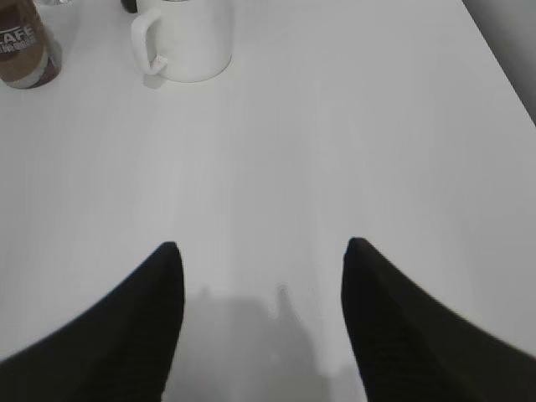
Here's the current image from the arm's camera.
1. From the camera's point of view, which way should the gripper move to get away from the white mug, left or right?
Right.
2. Turn the picture a full 360 degrees. Is the white mug now to the right or left of the bottle seen at (30,63)?
Right.
3. If the camera pans right, does the bottle seen at (30,63) leave the frame earlier or later than whatever is at the centre right now?
Earlier.
